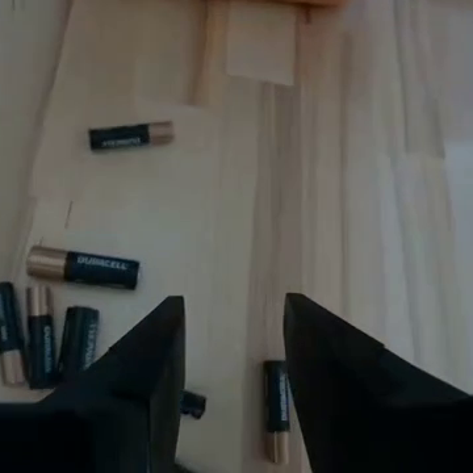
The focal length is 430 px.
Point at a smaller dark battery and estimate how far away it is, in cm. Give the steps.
Pixel: (79, 343)
Edge pixels: (62, 342), (96, 347)
Span in the image = √((96 − 62)² + (347 − 342)²) = 34 px
Physical span ≈ 1.4 cm
Depth = focal length × physical span ÷ span in the image = 430 × 1.4 ÷ 34 = 17.7 cm
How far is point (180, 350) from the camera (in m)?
0.09
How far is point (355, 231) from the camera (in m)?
0.23
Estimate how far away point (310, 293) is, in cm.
21.3
